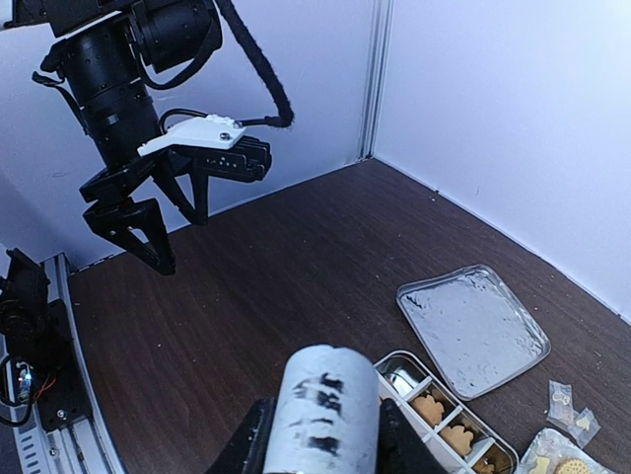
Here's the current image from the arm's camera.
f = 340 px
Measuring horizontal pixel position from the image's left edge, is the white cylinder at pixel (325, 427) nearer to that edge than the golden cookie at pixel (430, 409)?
yes
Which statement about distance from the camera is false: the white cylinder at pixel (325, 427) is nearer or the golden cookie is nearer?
the golden cookie is nearer
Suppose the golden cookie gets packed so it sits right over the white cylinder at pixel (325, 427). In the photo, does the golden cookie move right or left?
left
